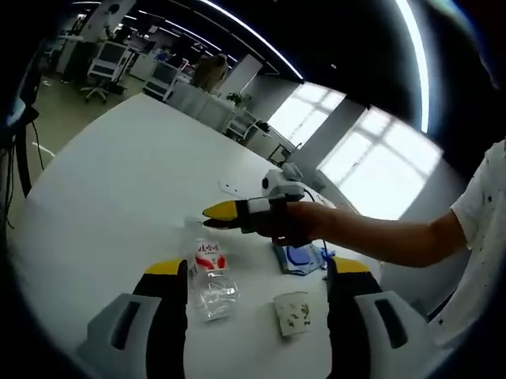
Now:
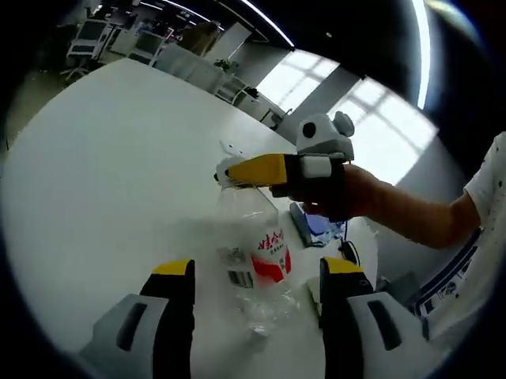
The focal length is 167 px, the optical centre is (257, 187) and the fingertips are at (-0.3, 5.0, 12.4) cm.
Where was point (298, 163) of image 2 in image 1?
[246, 205]
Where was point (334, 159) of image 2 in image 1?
[274, 199]
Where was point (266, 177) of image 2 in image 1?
[225, 216]
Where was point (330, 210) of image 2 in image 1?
[289, 238]
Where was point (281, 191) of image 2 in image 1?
[247, 228]
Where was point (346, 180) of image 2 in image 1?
[290, 212]
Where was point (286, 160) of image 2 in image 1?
[237, 204]
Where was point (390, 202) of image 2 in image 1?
[342, 224]
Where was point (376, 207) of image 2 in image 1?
[328, 229]
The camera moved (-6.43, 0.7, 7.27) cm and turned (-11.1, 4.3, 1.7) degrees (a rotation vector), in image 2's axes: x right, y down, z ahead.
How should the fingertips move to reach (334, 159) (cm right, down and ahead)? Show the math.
Same point in image 1: (274, 199)
Lens distortion: too large to triangulate
Depth by eye ~ 17.4 cm
Right of the camera ~ 8.7 cm
Down from the camera ~ -3.2 cm
From the fingertips = (right, down, depth) - fingertips = (8.7, -3.2, 17.4) - (-0.3, 5.0, 12.4) = (9.0, -8.2, 5.0) cm
If I closed now, would that point be between the fingertips? no
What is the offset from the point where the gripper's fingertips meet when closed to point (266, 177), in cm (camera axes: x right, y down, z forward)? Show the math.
Same point in image 1: (225, 216)
Lens distortion: small
Without the rotation = (225, 216) rotated by (11.1, -4.3, -1.7) degrees = (213, 185)
Disparity in x = 213 - 266 = -53 px
Pixels from centre = 213 - 257 = -44 px
Depth = (focal length * move right - pixels from centre * move ahead) / disparity = (167 * (-6.43) - (-44) * 7.27) / (-53) = (-1073.81 - (-319.88)) / (-53) = -753.93 / (-53) = 14.2 cm
Right of the camera = (x - centre x) * depth / focal length = (266 - 257) * 14.2 / 167 = 0.8 cm
Down from the camera = (y - centre y) * depth / focal length = (177 - 187) * 14.2 / 167 = -0.9 cm
From the fingertips = (right, down, depth) - fingertips = (0.8, -0.9, 14.2) - (-0.3, 5.0, 12.4) = (1.1, -5.9, 1.8) cm
If I closed now, would that point be between the fingertips? no
